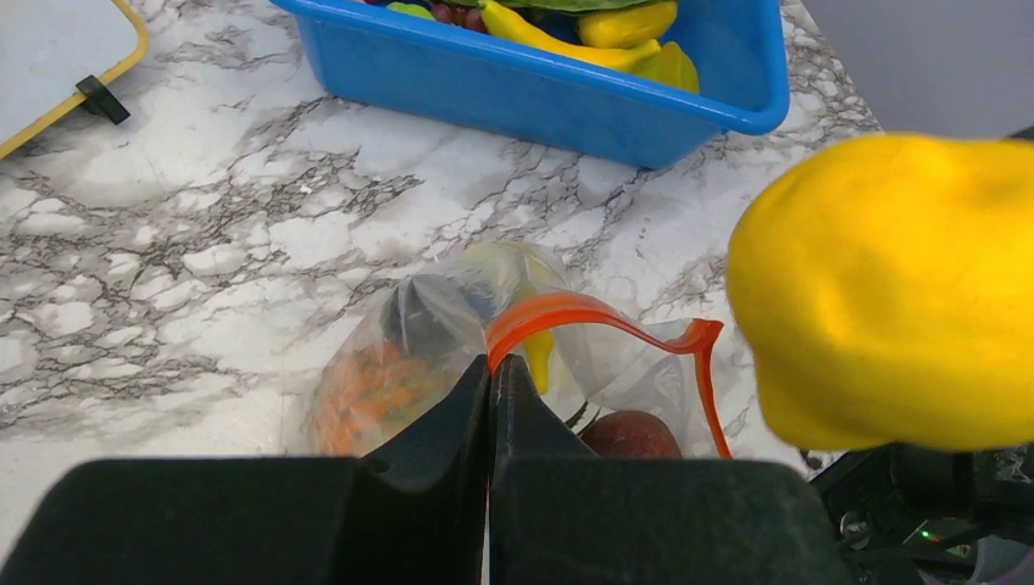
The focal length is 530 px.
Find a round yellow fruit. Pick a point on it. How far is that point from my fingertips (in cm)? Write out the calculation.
Where the fingertips would meet: at (496, 365), depth ≈ 14.9 cm
Round yellow fruit: at (880, 273), depth ≈ 9.8 cm
Ahead = object depth − fingertip depth = 9.8 − 14.9 = -5.1 cm
Right of the fingertips ≈ 7.4 cm
Down from the fingertips ≈ -2.3 cm
Distance = √(ahead² + right² + down²) = √((-5.1)² + 7.4² + (-2.3)²) = 9.3 cm
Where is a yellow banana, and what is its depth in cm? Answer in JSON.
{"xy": [637, 54], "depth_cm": 47.4}
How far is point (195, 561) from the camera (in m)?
0.030
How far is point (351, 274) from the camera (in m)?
0.400
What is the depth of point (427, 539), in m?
0.053
